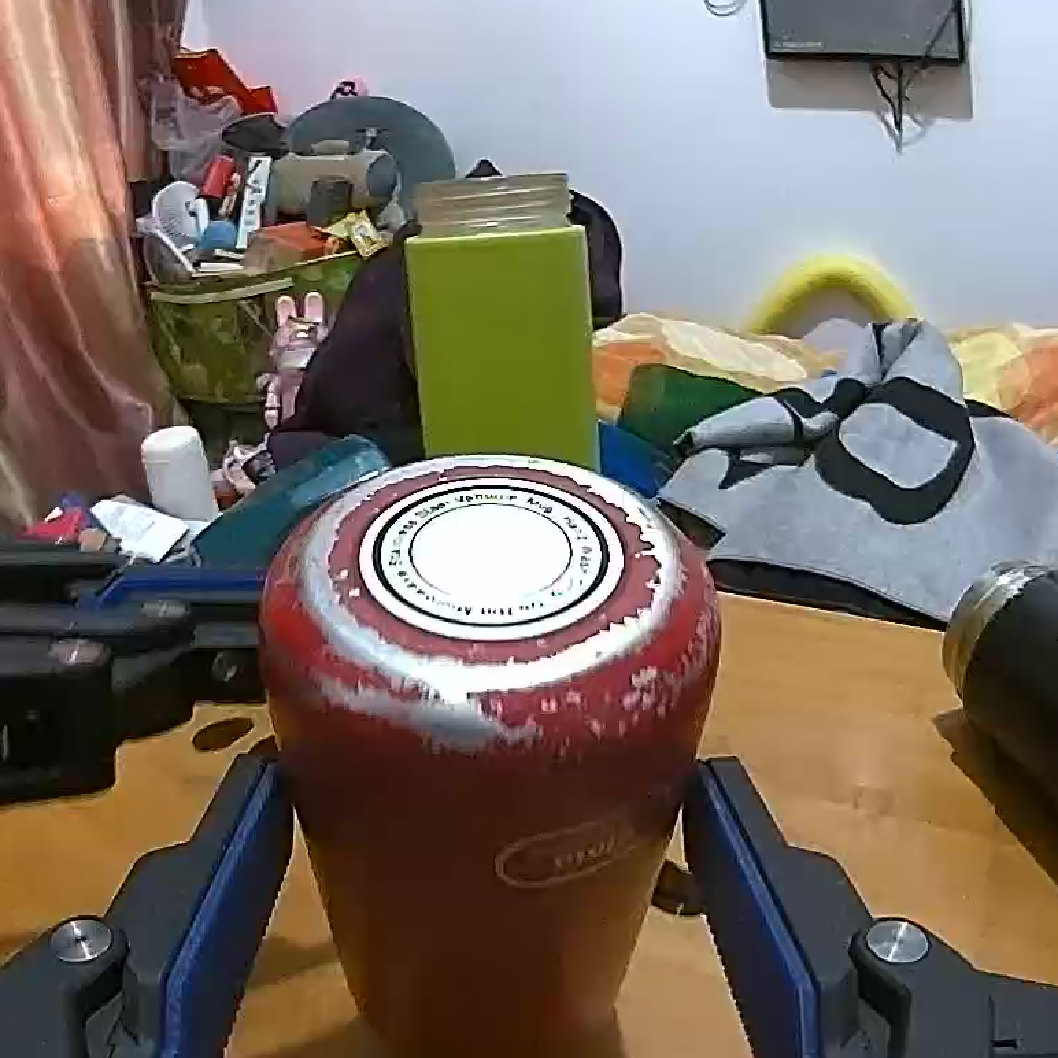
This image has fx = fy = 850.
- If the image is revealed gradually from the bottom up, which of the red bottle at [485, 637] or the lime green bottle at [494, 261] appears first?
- The red bottle
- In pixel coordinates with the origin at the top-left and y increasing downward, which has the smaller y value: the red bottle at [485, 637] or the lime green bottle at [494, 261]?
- The lime green bottle
